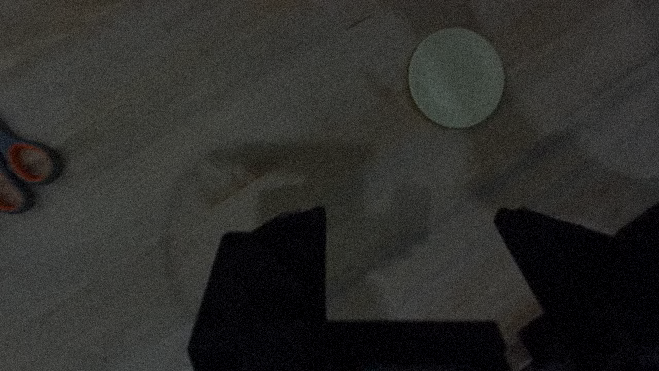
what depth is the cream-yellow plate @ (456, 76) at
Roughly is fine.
0.43 metres
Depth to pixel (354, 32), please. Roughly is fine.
0.42 metres
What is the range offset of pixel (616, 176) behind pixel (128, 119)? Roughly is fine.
0.07 metres
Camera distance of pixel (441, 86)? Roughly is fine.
0.43 metres
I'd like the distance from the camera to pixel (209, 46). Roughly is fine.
0.41 metres
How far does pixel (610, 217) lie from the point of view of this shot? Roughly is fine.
0.46 metres
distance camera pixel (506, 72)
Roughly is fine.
0.45 metres
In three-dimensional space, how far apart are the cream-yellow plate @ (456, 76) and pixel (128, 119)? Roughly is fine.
0.37 metres
